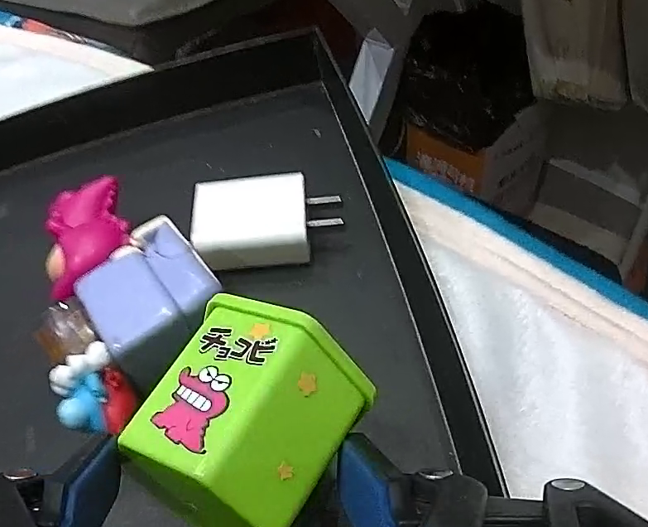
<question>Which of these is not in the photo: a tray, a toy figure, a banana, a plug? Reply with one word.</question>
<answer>Banana</answer>
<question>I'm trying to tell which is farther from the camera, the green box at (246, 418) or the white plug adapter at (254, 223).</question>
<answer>the white plug adapter</answer>
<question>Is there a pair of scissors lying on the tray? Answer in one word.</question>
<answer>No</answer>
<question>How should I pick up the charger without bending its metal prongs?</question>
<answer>Grip it by its white body.</answer>
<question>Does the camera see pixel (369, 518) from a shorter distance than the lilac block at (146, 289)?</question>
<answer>yep</answer>
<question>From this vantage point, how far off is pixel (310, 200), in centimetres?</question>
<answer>24.7 cm</answer>
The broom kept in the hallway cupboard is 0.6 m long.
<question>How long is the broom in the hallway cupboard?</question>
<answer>The broom in the hallway cupboard is 0.6 m long.</answer>
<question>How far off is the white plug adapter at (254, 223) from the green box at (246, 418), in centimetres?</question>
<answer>12.8 cm</answer>
